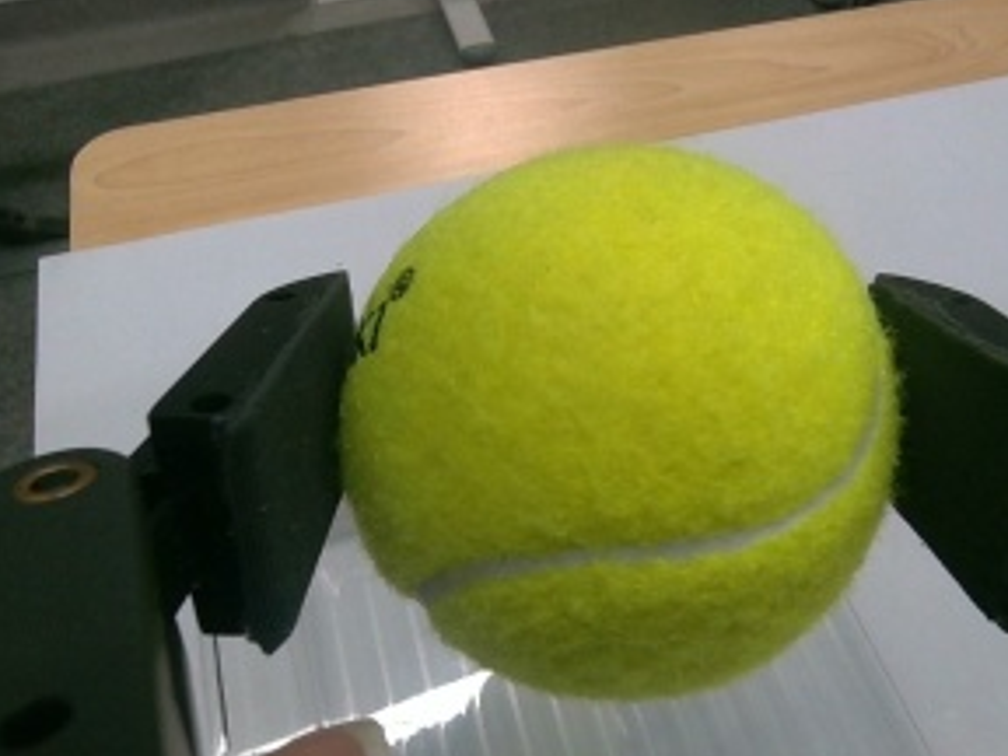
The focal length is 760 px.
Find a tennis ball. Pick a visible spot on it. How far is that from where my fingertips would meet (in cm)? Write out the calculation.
Where the fingertips would meet: at (593, 359), depth ≈ 10.8 cm
Tennis ball: at (624, 425), depth ≈ 7.8 cm
Forward = object depth - fingertip depth = 7.8 - 10.8 = -3.0 cm
Right of the fingertips ≈ 0.2 cm
Down from the fingertips ≈ 0.8 cm
Distance = √(forward² + right² + down²) = √((-3.0)² + 0.2² + 0.8²) = 3.1 cm
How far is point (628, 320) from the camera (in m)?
0.08
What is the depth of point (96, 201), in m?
0.34
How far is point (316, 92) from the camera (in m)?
1.43
